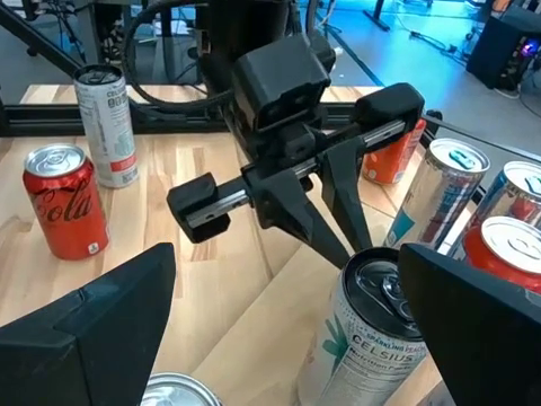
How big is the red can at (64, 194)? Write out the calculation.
True size ≈ 12.5 cm
Endpoints: (48, 146), (85, 256)
Apparent size = √((85 − 48)² + (256 − 146)²) = 116 px
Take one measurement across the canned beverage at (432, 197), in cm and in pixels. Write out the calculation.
True size ≈ 4.9 cm
Endpoints: (411, 187), (460, 212)
Apparent size = √((460 − 411)² + (212 − 187)²) = 55 px
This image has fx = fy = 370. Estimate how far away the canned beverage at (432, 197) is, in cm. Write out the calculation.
Distance = focal length × true size ÷ apparent size = 370 × 4.9 ÷ 55 = 33.0 cm
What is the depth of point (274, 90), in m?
0.198
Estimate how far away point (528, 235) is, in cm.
27.1
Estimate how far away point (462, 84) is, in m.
3.047
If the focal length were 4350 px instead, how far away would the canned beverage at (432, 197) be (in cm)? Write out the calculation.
Distance = focal length × true size ÷ apparent size = 4350 × 4.9 ÷ 55 = 387.5 cm
